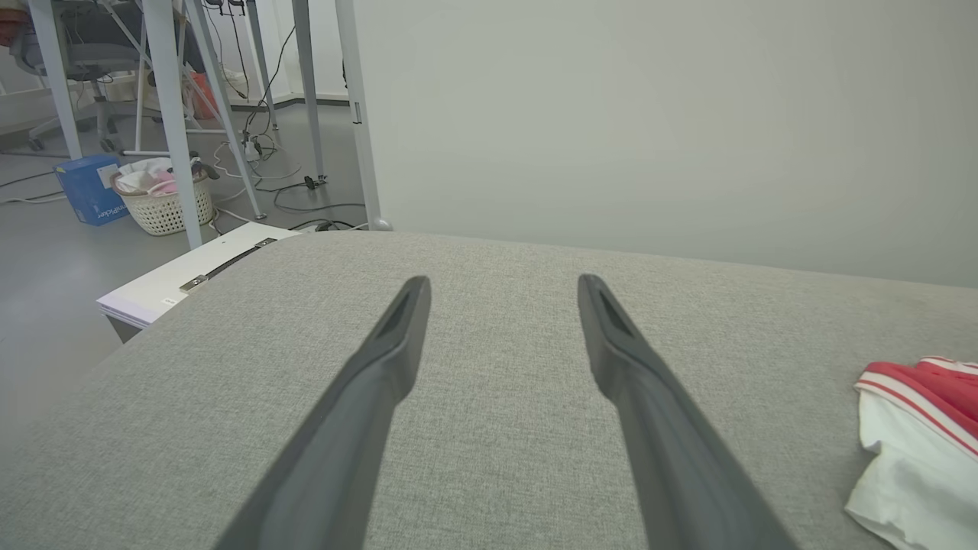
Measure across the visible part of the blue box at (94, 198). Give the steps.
Actual size ≈ 21.3 cm
Endpoints: (83, 157), (101, 224)
Apparent size = sqrt((101 - 83)^2 + (224 - 157)^2) = 69 px
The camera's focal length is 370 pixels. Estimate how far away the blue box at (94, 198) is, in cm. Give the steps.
Distance from the camera = focal length * actual size / apparent size = 370 * 21.3 / 69 = 114.2 cm
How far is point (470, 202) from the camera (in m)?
0.658
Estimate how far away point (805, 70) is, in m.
0.461
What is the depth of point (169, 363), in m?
0.262
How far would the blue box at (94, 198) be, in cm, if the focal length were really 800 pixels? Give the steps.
Distance from the camera = focal length * actual size / apparent size = 800 * 21.3 / 69 = 247.0 cm
